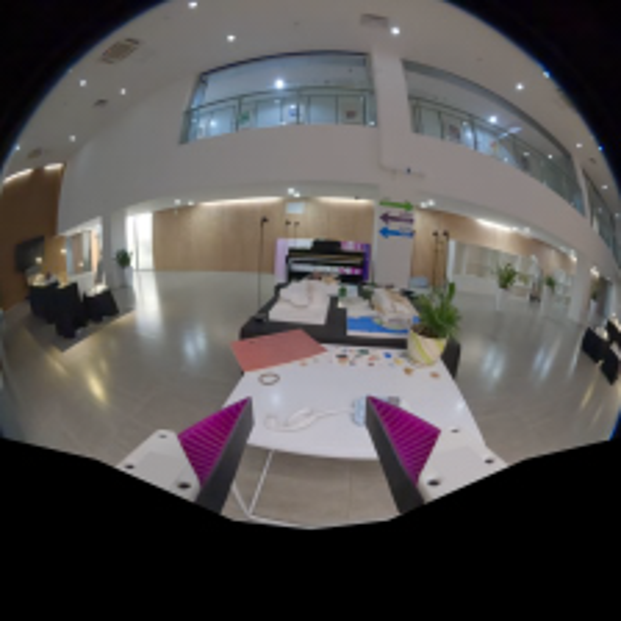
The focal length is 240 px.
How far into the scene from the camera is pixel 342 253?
4.36 metres

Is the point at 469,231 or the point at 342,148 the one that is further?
the point at 469,231

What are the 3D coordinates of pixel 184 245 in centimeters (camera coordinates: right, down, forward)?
(-394.4, -200.3, 666.7)

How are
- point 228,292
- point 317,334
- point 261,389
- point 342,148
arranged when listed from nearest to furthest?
point 261,389, point 317,334, point 342,148, point 228,292

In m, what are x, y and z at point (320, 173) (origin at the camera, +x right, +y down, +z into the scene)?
(0.161, -2.268, 3.590)

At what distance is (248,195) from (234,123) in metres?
1.88

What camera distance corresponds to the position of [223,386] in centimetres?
203.1

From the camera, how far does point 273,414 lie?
66.6cm

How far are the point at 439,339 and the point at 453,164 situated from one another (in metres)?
3.95

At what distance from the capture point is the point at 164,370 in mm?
2150

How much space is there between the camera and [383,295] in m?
1.69

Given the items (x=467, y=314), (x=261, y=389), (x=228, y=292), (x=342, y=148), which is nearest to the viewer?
(x=261, y=389)

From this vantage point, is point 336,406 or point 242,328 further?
point 242,328

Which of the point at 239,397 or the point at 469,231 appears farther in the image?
the point at 469,231

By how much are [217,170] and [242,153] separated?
58.0cm

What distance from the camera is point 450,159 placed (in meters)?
3.04

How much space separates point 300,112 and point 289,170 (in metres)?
1.96

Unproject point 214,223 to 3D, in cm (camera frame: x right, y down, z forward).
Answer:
(-278.7, -251.3, 637.1)

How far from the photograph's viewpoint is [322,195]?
5.14 m

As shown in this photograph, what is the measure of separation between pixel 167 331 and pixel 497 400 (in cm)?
410.3

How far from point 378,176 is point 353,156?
1.729 ft

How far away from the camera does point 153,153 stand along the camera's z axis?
11.714 feet

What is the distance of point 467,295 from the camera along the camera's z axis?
5.33 metres
